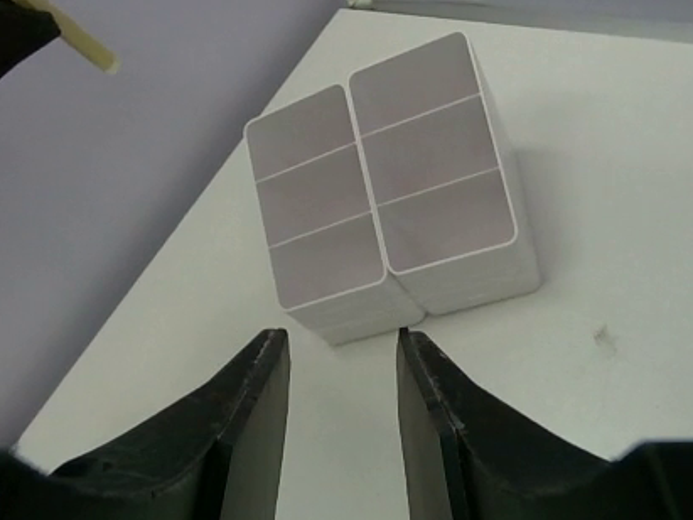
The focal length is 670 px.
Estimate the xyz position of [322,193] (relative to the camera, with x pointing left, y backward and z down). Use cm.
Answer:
(1.9, -54.2, -5.4)

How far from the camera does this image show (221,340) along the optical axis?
0.62m

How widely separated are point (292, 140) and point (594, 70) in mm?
265

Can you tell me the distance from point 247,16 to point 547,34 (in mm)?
343

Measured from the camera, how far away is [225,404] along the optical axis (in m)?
0.10

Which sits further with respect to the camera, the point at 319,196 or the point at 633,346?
the point at 319,196

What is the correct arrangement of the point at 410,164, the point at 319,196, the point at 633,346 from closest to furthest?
the point at 633,346, the point at 410,164, the point at 319,196

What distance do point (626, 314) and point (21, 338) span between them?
23.49 inches

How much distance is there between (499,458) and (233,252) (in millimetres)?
621

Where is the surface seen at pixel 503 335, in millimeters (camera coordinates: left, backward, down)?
(-114, -486, 54)

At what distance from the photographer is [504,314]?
0.49 metres

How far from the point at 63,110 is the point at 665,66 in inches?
21.81

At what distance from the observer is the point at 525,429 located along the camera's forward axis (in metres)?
0.09

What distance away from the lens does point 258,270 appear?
2.123 ft

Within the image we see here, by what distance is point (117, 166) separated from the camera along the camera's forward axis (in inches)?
28.15

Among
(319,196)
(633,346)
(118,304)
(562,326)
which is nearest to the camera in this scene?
(633,346)

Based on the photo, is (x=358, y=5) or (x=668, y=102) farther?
(x=358, y=5)

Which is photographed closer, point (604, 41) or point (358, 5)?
point (604, 41)

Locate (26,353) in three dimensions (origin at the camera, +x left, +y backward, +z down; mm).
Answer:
(347, -714, 101)

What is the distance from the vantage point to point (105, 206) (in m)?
0.72

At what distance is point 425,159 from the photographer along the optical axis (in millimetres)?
506

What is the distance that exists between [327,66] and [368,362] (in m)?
0.39

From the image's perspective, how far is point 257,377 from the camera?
109 mm
